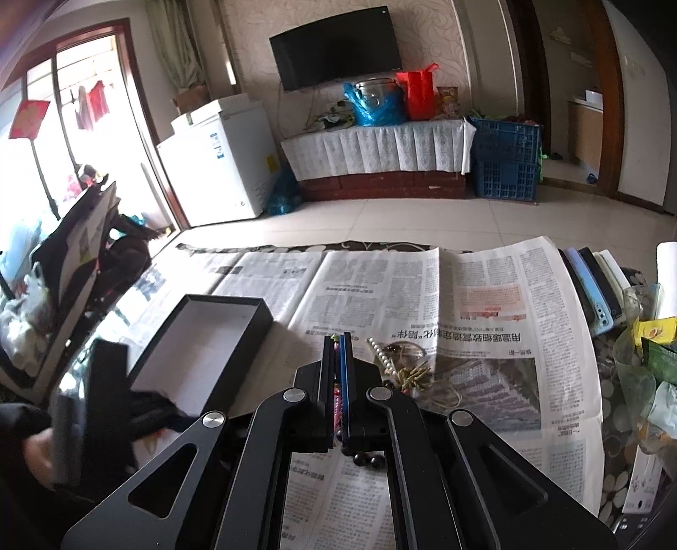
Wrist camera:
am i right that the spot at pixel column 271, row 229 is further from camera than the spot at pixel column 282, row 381 Yes
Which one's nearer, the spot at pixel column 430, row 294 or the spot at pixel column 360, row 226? The spot at pixel column 430, row 294
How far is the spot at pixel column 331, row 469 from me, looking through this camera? 0.19 m
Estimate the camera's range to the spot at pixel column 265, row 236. 1.57 m
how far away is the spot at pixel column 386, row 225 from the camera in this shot 1.36 m
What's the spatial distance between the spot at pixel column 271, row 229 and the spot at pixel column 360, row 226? 0.59 m
